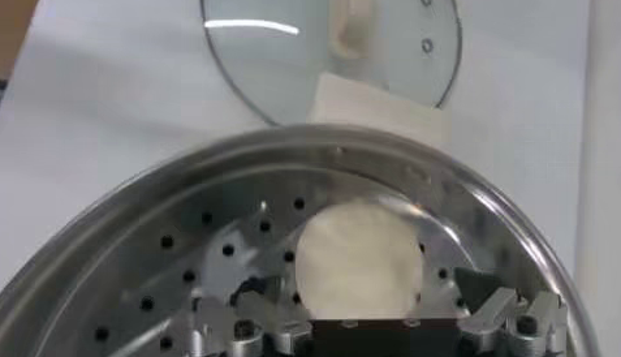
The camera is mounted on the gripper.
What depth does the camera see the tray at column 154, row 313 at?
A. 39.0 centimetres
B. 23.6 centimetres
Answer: B
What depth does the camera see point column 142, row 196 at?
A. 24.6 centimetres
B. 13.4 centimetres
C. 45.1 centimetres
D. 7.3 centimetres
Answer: A
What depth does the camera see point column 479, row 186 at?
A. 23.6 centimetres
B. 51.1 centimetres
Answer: A
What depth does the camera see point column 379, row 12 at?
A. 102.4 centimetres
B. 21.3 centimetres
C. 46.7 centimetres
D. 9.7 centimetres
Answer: C
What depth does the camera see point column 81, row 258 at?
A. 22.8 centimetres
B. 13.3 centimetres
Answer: A
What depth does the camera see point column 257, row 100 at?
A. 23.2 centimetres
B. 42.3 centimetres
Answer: B
